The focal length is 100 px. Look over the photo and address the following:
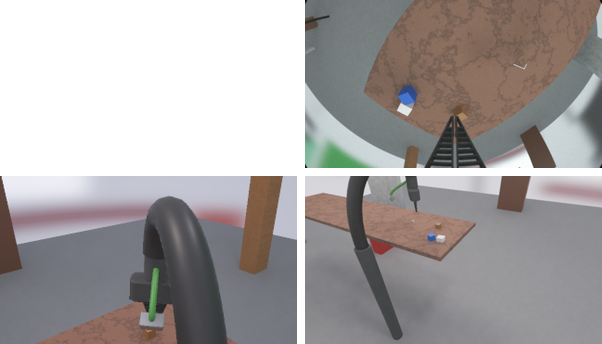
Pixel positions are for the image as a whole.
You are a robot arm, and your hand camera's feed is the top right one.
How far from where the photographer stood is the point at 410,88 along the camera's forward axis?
264 mm

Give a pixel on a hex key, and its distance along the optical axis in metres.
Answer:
(519, 66), 0.258 metres

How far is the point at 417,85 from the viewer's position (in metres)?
0.279

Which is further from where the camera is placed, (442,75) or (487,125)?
(487,125)

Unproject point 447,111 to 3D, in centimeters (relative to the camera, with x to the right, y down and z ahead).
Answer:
(-1.9, 9.0, 33.8)

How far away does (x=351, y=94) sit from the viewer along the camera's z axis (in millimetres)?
1401

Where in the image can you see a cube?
(408, 95)

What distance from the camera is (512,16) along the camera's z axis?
0.186 m

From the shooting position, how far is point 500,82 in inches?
11.30

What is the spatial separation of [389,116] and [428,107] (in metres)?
1.897

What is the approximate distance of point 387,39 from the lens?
0.203 metres

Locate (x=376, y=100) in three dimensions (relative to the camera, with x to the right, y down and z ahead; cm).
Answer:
(-27.6, 5.7, 30.1)

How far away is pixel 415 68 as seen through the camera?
0.251m

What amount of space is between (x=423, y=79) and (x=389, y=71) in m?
0.101

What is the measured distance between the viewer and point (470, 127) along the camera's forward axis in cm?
40.1

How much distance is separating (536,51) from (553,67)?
138mm

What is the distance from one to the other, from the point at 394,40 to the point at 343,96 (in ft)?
8.685

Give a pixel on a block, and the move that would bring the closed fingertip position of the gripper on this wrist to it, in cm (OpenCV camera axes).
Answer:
[405, 108], offset (-14.8, 2.8, 15.1)

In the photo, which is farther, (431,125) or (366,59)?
(366,59)

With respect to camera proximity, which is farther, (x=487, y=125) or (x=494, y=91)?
(x=487, y=125)
